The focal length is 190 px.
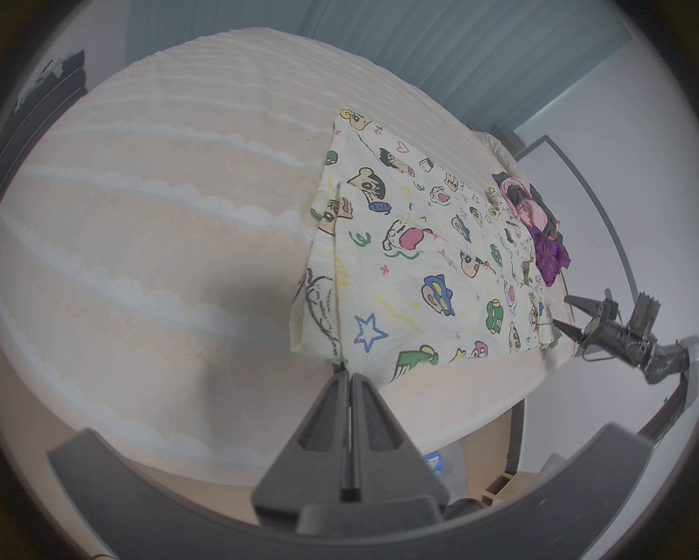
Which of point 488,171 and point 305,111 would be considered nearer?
point 305,111

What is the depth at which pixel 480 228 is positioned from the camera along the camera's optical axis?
0.947 feet

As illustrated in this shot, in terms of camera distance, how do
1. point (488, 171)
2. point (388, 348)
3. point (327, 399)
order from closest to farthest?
point (327, 399), point (388, 348), point (488, 171)

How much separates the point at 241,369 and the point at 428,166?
1.193ft

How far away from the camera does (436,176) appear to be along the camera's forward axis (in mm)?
283

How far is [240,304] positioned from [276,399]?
5.8cm

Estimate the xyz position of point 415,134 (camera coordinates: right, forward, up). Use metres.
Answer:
(0.145, 0.332, 0.312)

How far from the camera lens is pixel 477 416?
15.3 cm

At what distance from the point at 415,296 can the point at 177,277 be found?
16.3cm

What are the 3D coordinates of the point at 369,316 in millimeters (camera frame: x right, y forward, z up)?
(13, 117, -23)

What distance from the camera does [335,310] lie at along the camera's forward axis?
0.108 meters

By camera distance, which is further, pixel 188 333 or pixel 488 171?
pixel 488 171

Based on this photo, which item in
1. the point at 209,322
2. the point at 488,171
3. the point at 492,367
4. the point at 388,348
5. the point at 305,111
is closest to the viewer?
the point at 209,322

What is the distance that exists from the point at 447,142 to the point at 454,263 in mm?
499

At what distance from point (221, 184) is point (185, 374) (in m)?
0.132

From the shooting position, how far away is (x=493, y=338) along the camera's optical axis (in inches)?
7.46

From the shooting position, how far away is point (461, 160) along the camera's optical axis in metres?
0.417

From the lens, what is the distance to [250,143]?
145 millimetres

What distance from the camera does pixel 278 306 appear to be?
109mm

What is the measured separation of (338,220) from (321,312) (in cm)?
7.2

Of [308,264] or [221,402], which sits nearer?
[221,402]

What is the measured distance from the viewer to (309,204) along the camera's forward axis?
5.77 inches

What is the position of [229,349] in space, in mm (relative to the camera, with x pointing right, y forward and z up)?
(-64, 90, -38)
